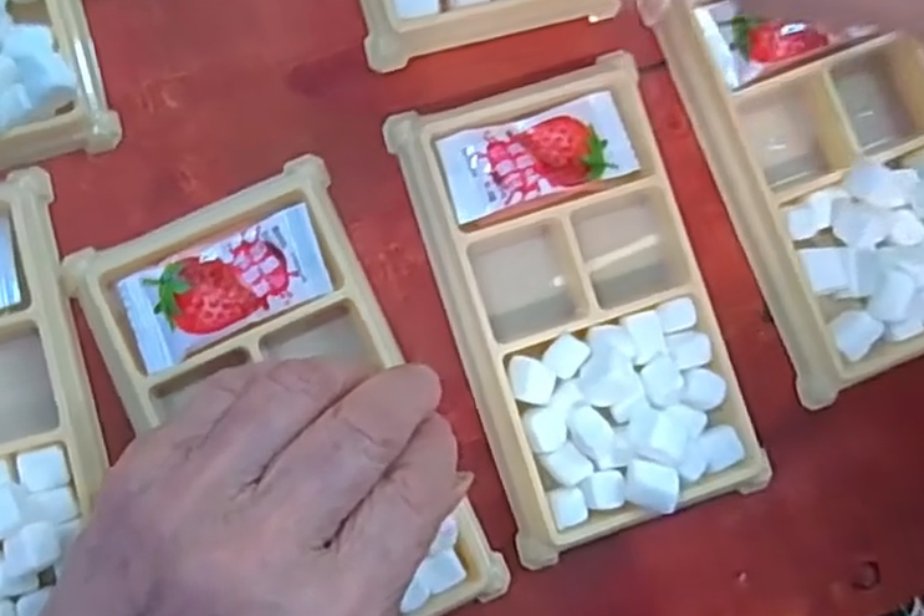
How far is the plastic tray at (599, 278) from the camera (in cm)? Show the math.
Opposite edges: (509, 91), (646, 519)
True size ≈ 13.2 cm
Size in pixels = √((646 − 509)² + (519 − 91)²) = 449 px
Focal length ≈ 870 px
Distance from the camera = focal length × true size / size in pixels = 870 × 13.2 / 449 = 25.6 cm
